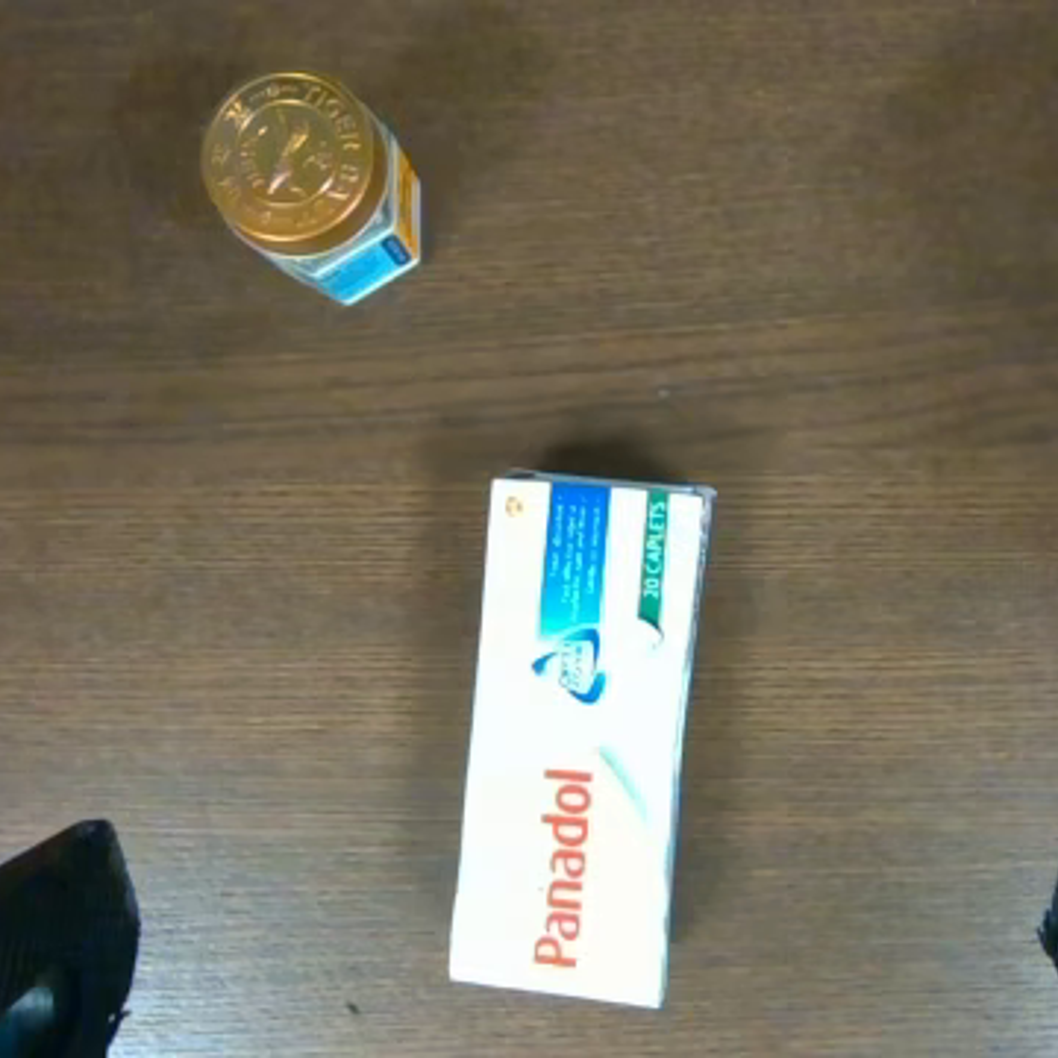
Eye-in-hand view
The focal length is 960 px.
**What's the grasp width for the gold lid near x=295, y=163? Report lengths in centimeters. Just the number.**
4.0

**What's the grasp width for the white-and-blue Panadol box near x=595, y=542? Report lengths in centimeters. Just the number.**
4.8

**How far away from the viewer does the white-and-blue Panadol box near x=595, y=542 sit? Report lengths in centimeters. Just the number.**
22.3

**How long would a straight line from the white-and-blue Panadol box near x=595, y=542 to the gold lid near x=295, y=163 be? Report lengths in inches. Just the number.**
4.2

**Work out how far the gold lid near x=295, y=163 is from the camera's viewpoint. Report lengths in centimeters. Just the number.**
20.7

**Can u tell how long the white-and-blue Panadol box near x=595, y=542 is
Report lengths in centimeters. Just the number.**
11.9

